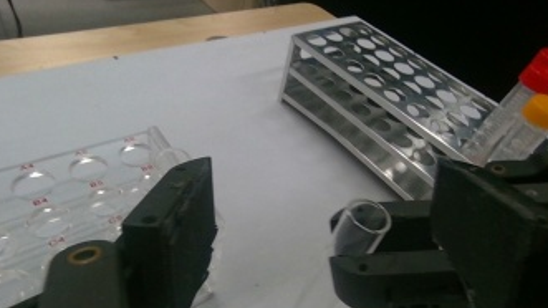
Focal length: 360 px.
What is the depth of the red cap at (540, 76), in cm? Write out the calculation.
Real size ≈ 1.6 cm
Opposite edges: (533, 90), (545, 67)
Size in pixels = √((545 - 533)² + (90 - 67)²) = 26 px
Distance from the camera = focal length × real size / size in pixels = 360 × 1.6 / 26 = 22.2 cm
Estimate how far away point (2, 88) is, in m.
0.30
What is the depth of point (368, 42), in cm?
34.9
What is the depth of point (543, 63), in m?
0.23
